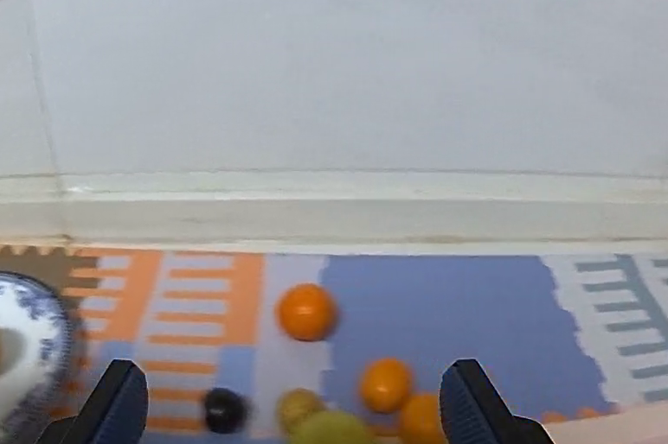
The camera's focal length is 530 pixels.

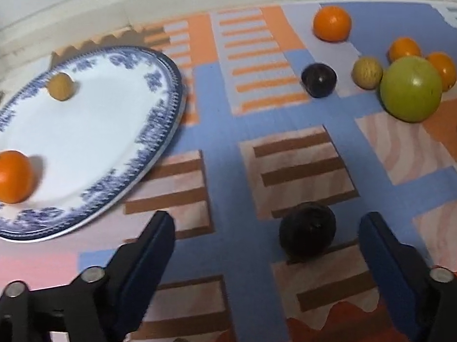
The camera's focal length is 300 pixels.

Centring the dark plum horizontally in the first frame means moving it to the right.
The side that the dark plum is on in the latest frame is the right.
